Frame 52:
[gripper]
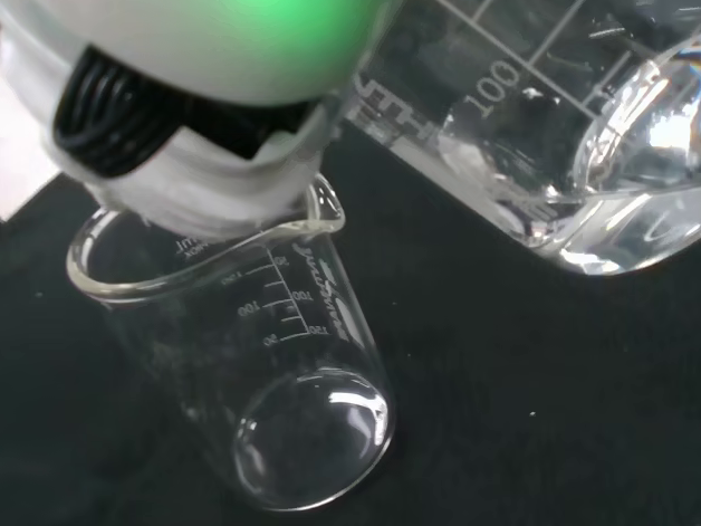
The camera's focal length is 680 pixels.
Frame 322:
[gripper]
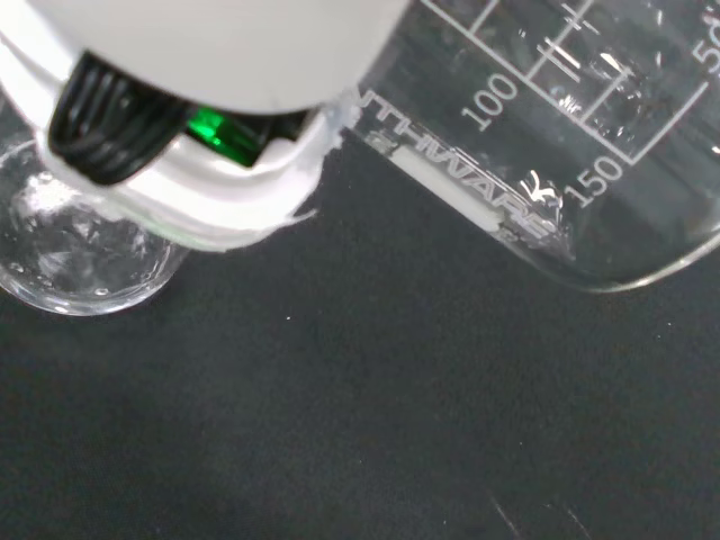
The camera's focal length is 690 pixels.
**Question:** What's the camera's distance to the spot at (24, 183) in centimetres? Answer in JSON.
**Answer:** {"answer_cm": 21.7}

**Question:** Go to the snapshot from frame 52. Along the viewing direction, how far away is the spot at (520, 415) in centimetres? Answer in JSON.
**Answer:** {"answer_cm": 22.2}

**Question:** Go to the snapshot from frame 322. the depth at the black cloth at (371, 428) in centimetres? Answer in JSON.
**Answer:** {"answer_cm": 24.9}

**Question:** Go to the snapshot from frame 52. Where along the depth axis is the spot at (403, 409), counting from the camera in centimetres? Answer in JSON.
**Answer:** {"answer_cm": 23.8}

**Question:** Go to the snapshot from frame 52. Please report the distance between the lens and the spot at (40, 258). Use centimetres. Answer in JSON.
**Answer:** {"answer_cm": 41.4}

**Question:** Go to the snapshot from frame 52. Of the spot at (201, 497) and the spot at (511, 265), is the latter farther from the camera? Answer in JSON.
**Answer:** {"answer": true}

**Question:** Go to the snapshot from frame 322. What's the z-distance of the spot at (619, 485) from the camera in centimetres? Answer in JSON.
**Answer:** {"answer_cm": 30.2}

